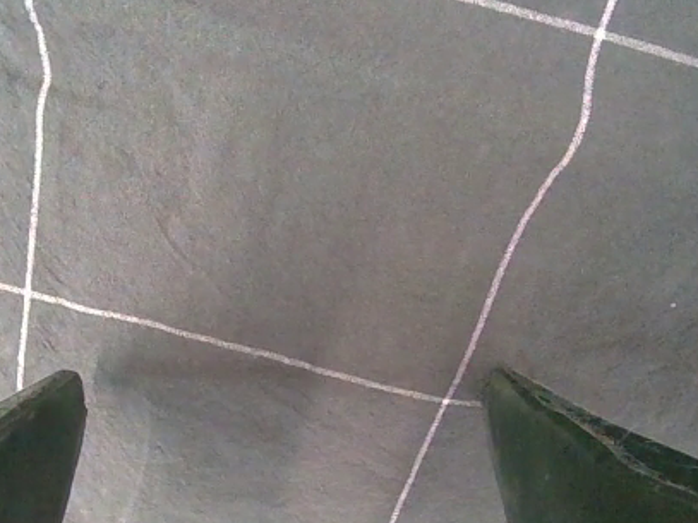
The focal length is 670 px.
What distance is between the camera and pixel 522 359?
0.501ft

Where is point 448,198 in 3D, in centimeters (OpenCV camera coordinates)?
(2.0, -1.3, 14.0)

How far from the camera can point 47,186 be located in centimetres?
13.9

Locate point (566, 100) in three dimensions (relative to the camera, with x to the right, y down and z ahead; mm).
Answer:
(41, -30, 133)

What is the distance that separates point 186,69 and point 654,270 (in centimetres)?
10.4

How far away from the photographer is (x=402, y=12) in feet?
0.42

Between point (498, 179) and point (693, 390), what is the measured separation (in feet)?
0.22

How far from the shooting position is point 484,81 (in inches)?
5.17

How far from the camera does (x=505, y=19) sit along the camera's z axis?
0.419ft

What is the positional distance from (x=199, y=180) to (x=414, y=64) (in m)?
0.05

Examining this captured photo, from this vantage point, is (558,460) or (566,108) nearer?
(558,460)

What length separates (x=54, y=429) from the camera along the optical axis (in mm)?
124

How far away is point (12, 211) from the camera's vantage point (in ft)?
0.46

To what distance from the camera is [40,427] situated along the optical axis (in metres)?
0.12

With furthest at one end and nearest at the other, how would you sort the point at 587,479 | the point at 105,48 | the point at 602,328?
the point at 602,328 > the point at 105,48 > the point at 587,479

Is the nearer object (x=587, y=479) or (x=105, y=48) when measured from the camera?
(x=587, y=479)

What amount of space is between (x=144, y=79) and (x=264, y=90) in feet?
0.08

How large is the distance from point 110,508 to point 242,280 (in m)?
0.08

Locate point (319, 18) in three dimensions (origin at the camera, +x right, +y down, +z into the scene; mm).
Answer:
(-6, -45, 128)

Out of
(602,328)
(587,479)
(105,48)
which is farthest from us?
(602,328)

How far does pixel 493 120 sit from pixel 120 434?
0.374 feet

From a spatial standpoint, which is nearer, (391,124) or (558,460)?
(558,460)

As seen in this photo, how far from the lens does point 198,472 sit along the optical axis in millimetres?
166
